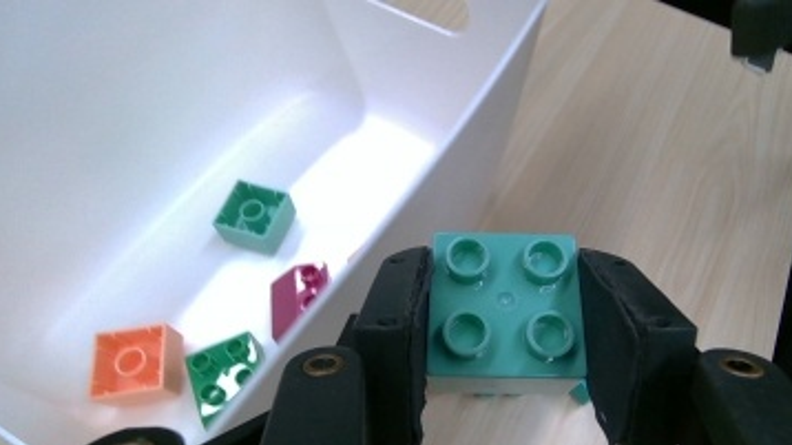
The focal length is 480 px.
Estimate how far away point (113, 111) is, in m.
0.234
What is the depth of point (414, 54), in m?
0.280
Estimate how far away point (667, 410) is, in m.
0.075
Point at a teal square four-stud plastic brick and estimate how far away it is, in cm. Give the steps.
Pixel: (505, 317)
Edges: (507, 233), (507, 392)
Size in the image = 392 - 233 = 159 px
Actual size ≈ 3.6 cm
Depth = focal length * actual size / size in the image = 480 * 3.6 / 159 = 10.9 cm
